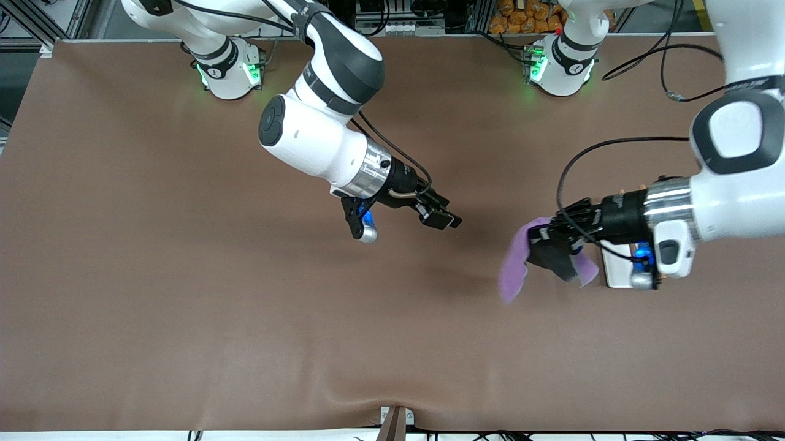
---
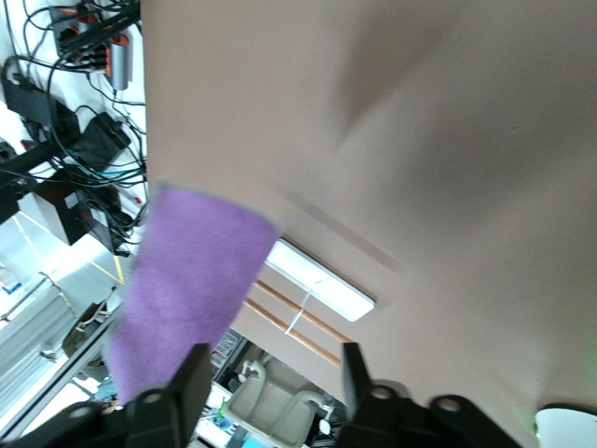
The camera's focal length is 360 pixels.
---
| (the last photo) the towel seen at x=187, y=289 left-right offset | left by 5.8 cm |
